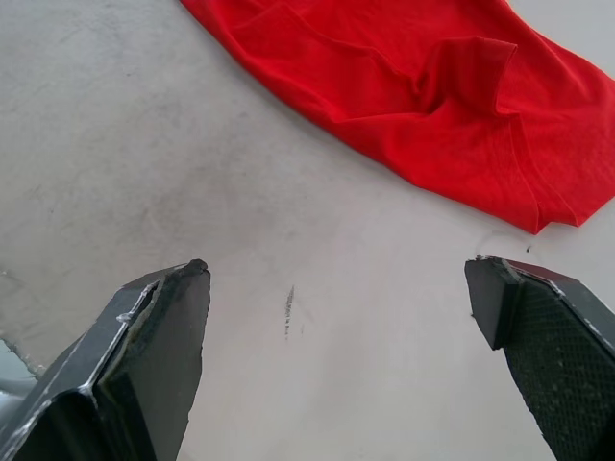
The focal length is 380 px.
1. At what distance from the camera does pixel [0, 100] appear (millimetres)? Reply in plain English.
239 mm.
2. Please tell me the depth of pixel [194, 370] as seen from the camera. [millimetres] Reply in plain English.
It's roughly 84 mm from the lens.
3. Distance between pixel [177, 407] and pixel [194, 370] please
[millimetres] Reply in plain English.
Roughly 12 mm in a straight line.
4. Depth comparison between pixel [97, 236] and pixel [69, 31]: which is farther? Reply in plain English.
Pixel [69, 31].
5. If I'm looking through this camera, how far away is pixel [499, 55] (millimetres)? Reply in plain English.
Roughly 239 mm.
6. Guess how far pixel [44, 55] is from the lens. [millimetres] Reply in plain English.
Pixel [44, 55] sits about 256 mm away.
